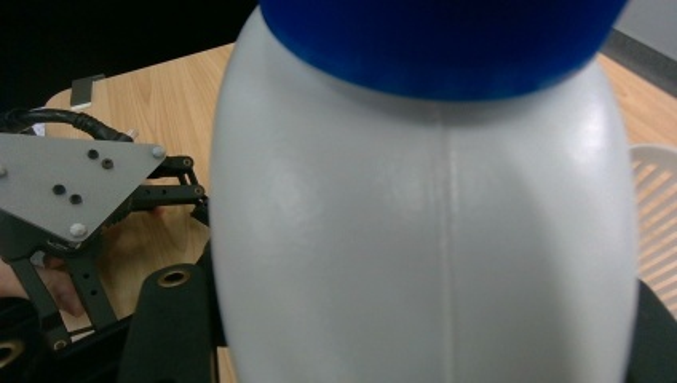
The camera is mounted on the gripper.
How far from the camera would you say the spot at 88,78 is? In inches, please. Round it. 16
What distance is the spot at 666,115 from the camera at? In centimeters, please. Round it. 34
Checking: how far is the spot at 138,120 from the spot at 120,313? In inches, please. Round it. 8
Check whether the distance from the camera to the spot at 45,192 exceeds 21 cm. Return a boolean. False
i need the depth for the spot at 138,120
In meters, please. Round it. 0.36
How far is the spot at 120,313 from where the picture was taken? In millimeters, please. 242
